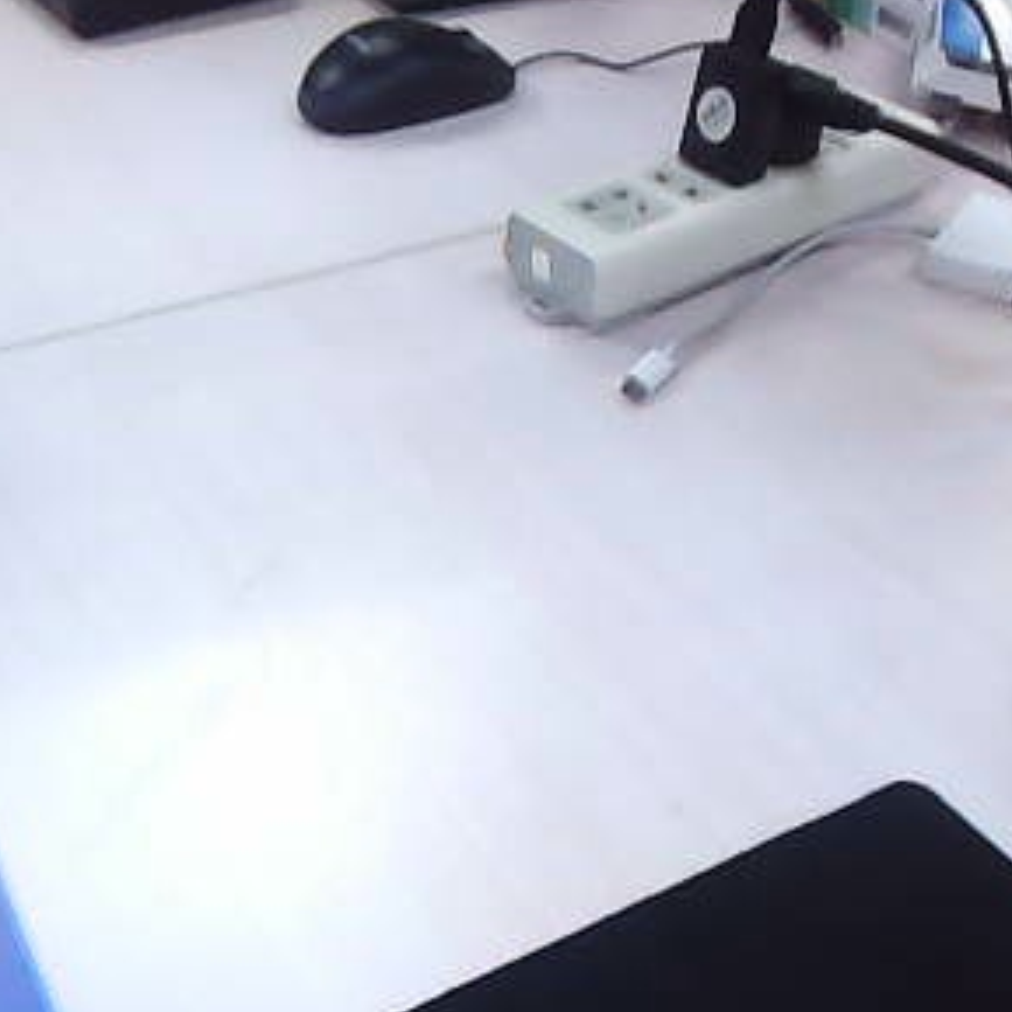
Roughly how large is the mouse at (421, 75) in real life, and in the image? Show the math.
Real size ≈ 10.3 cm
Endpoints: (306, 75), (513, 75)
Apparent size = 513 - 306 = 207 px
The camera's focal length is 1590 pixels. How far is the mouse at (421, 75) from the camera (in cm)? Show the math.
Depth = focal length × real size / apparent size = 1590 × 10.3 / 207 = 79.1 cm
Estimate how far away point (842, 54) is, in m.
0.83
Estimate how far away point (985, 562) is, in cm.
52.5
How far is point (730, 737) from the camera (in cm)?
46.9
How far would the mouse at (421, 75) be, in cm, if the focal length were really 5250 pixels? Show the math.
Depth = focal length × real size / apparent size = 5250 × 10.3 / 207 = 261.2 cm
